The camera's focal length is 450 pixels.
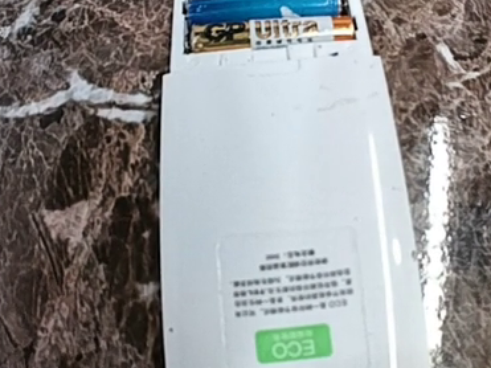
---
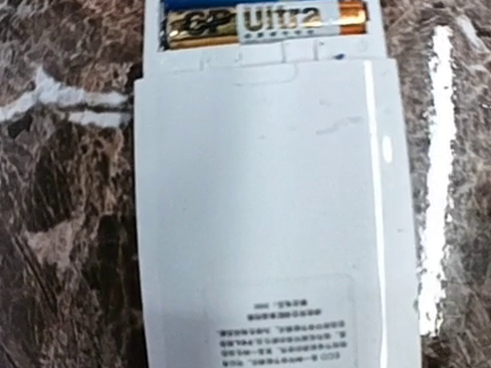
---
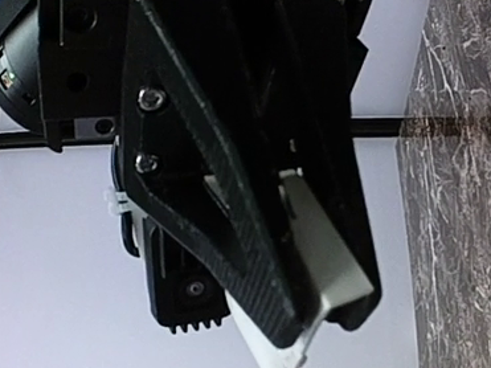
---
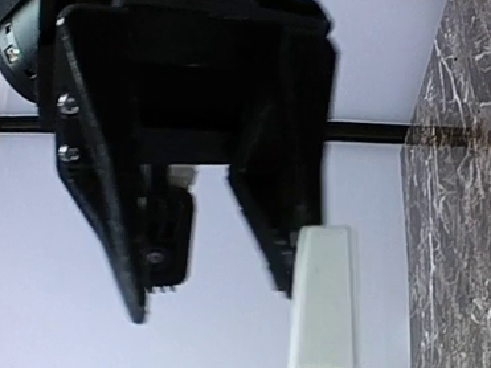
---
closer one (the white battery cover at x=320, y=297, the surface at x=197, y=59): the white battery cover at x=320, y=297
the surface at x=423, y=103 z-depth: 64.9 cm
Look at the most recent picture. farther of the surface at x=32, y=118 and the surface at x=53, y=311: the surface at x=32, y=118
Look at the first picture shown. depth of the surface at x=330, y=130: 9.9 cm
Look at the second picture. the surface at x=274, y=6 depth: 9.2 cm
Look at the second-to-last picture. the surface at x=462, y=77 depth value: 43.7 cm
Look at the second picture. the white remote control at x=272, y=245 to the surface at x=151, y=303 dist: 2.7 cm
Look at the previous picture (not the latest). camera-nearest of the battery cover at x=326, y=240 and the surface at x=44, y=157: the battery cover at x=326, y=240
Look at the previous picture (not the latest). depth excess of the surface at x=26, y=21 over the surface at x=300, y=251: 10.3 cm
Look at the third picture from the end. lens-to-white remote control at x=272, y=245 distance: 8.4 cm
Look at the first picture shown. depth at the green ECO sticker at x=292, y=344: 8.5 cm
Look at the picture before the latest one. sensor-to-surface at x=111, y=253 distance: 84.1 cm
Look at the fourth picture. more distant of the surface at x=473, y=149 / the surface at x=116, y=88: the surface at x=473, y=149
